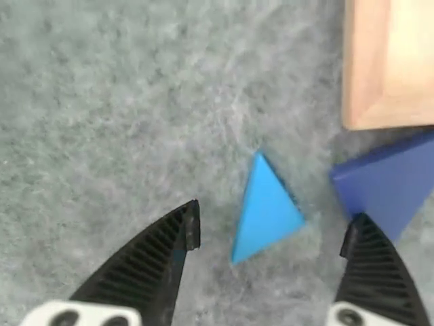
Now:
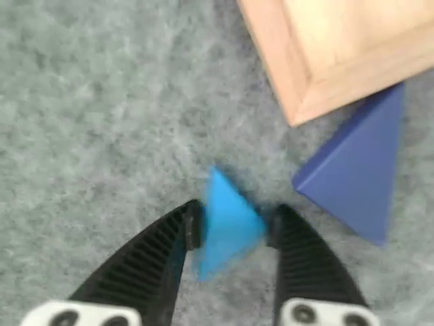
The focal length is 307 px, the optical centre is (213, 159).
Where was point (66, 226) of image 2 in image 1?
[96, 151]
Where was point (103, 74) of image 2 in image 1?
[193, 19]
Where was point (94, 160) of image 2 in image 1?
[150, 98]
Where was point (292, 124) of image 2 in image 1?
[352, 127]
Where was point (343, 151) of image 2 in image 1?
[380, 168]
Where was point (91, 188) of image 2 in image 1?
[136, 123]
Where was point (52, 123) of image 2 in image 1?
[126, 48]
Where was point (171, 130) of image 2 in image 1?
[233, 95]
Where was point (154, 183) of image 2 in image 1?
[195, 139]
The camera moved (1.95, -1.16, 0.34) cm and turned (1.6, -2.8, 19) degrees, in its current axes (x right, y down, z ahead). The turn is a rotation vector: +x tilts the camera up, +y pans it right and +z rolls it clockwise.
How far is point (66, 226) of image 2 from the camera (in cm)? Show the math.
In image 1: (96, 151)
Lens distortion: small
With the camera's turn undone = (96, 151) rotated by (-1.6, 2.8, -19) degrees = (118, 195)
Parallax in x = 118 − 66 = 52 px
Pixels from centre = 118 − 213 = -95 px
Depth = (focal length × move right − pixels from centre × move ahead) / parallax = (307 × 1.95 − (-95) × 0.34) / 52 = (598.65 − (-32.3)) / 52 = 630.95 / 52 = 12.1 cm
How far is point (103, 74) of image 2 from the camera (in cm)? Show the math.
In image 1: (193, 19)
Lens distortion: small
With the camera's turn undone = (193, 19) rotated by (-1.6, 2.8, -19) degrees = (166, 41)
Parallax in x = 166 − 103 = 63 px
Pixels from centre = 166 − 213 = -47 px
Depth = (focal length × move right − pixels from centre × move ahead) / parallax = (307 × 1.95 − (-47) × 0.34) / 63 = (598.65 − (-15.98)) / 63 = 614.63 / 63 = 9.8 cm
